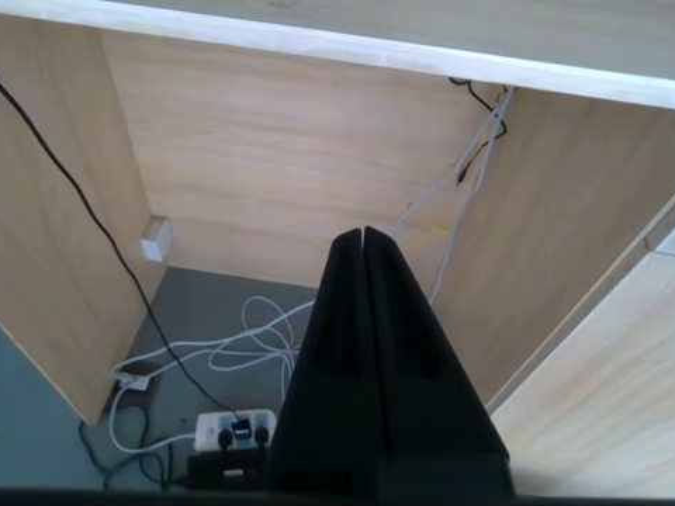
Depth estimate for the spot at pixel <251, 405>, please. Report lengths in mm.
Roughly 1046 millimeters.
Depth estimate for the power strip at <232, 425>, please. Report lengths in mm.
Roughly 957 millimeters.
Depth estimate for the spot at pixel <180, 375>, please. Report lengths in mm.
Roughly 1073 millimeters.
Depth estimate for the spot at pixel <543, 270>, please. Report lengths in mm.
Roughly 581 millimeters.
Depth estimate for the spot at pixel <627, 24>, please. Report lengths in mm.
Roughly 346 millimeters.
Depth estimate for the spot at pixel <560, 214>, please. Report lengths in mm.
Roughly 558 millimeters.
